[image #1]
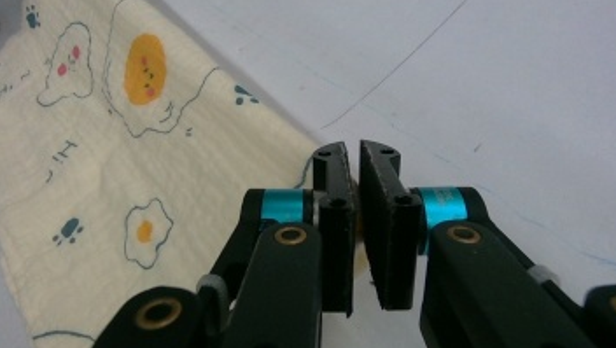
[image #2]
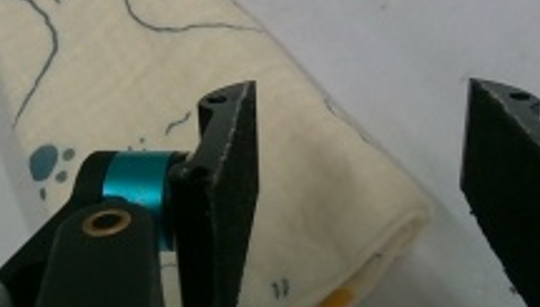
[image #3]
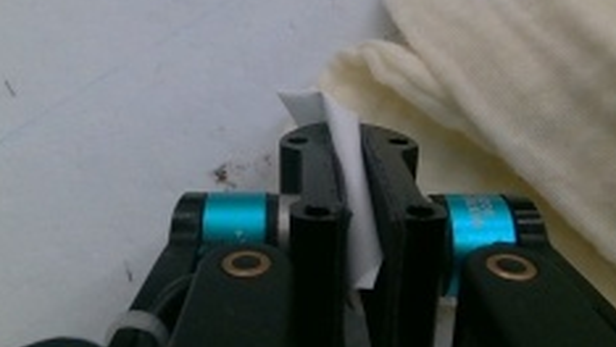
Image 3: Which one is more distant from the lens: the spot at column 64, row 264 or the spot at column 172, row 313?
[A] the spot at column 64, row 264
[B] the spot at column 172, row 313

[A]

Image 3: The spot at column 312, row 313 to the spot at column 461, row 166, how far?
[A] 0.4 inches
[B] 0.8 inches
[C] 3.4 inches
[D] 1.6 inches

[D]

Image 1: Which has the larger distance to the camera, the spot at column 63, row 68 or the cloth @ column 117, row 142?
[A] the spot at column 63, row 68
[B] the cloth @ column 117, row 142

[A]

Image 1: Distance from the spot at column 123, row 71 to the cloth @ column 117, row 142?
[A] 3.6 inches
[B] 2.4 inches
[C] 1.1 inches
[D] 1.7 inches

[D]

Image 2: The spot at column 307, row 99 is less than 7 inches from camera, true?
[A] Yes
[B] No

[A]

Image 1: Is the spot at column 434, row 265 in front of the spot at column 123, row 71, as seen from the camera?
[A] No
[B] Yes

[B]

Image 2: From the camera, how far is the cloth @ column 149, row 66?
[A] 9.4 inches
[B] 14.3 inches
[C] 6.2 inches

[C]

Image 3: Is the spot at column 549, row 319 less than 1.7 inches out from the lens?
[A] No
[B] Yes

[A]

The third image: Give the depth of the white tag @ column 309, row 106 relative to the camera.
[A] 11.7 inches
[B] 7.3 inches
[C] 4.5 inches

[C]

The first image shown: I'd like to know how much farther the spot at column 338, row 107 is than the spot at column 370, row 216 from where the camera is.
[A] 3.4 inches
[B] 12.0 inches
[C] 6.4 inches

[A]

